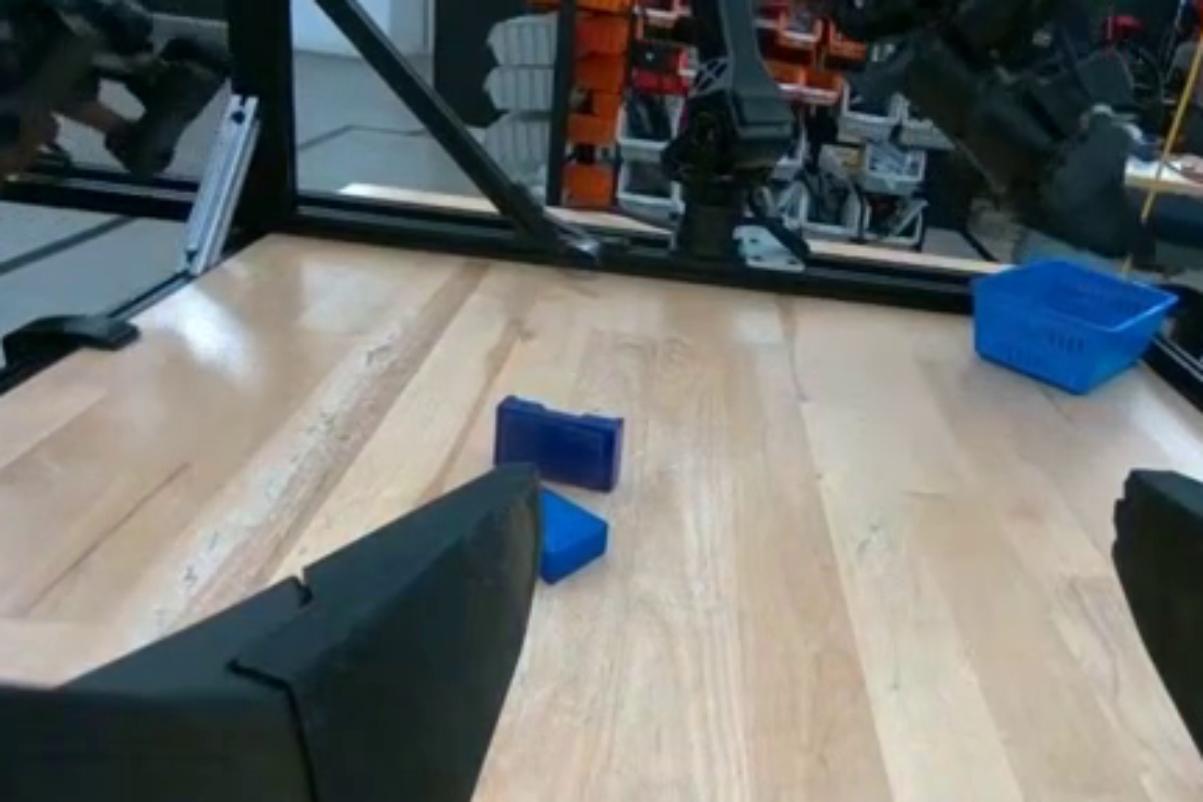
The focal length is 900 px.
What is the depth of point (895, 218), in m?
2.452
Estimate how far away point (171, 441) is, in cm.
43.3
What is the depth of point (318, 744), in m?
0.061
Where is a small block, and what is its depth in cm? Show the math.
Location: (569, 441)
Opposite edges: (496, 431), (618, 456)
Apparent size = sqrt((618 - 496)^2 + (456 - 431)^2) = 125 px
Actual size ≈ 6.2 cm
Depth = focal length * actual size / apparent size = 900 * 6.2 / 125 = 44.6 cm
